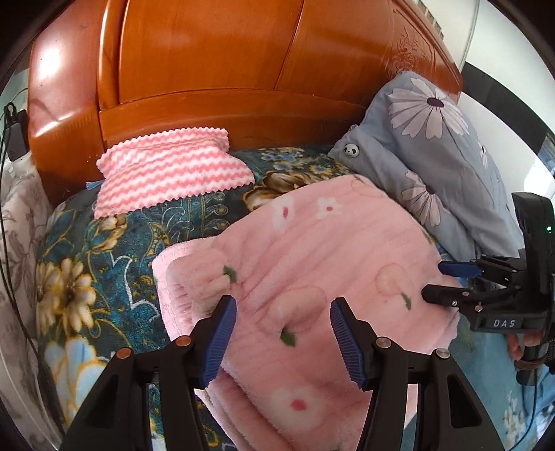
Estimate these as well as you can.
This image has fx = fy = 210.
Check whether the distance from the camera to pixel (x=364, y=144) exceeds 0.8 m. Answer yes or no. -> no
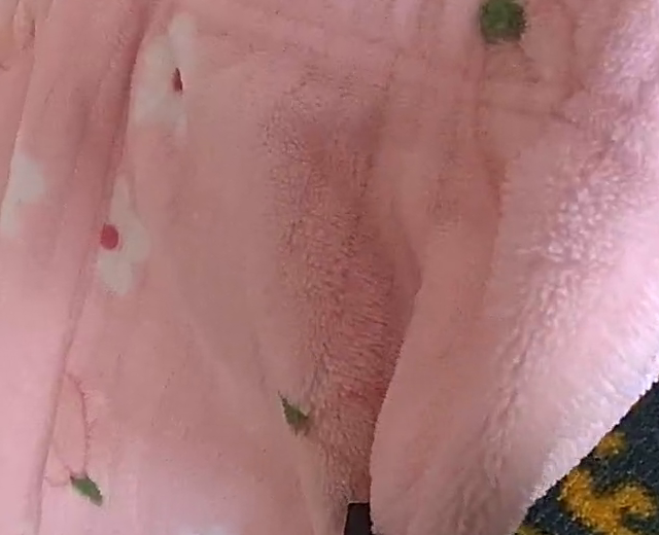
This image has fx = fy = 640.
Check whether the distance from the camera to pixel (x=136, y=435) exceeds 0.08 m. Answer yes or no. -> yes
